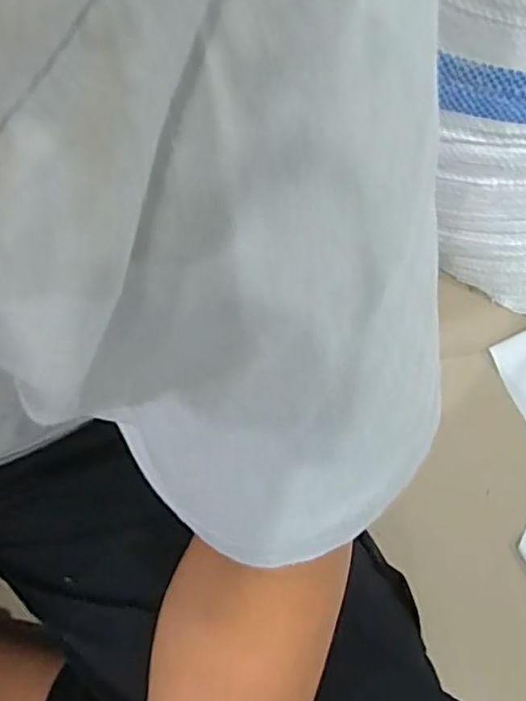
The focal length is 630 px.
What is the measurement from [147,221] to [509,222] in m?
0.426

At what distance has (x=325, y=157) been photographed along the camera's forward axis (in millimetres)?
102

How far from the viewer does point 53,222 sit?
0.092 meters

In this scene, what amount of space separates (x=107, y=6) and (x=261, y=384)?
0.306 ft

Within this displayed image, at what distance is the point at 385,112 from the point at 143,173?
0.150ft

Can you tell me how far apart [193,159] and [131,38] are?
0.078 ft

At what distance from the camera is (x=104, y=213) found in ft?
0.301

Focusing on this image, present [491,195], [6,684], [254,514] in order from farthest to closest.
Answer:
1. [491,195]
2. [6,684]
3. [254,514]

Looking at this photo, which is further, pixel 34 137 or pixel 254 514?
pixel 254 514

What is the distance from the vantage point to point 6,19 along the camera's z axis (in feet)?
0.245

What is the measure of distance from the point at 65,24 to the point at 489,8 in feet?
1.124

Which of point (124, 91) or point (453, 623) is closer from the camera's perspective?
point (124, 91)

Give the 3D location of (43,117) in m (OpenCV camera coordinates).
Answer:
(-0.028, -0.030, 0.084)

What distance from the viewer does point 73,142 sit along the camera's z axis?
0.085 meters

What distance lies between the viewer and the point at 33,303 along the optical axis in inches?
3.93

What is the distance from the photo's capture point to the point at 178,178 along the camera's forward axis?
10.0 centimetres

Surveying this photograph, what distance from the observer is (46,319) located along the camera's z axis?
102mm

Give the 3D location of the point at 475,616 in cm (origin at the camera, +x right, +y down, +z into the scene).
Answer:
(15.3, 19.1, 43.3)

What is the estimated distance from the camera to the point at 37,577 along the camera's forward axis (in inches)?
14.73

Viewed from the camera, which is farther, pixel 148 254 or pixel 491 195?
pixel 491 195

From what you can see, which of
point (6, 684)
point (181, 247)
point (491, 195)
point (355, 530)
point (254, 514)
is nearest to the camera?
point (181, 247)

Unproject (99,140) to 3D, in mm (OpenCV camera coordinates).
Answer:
(-21, -27, 85)

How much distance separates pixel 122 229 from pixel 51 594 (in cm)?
33.3
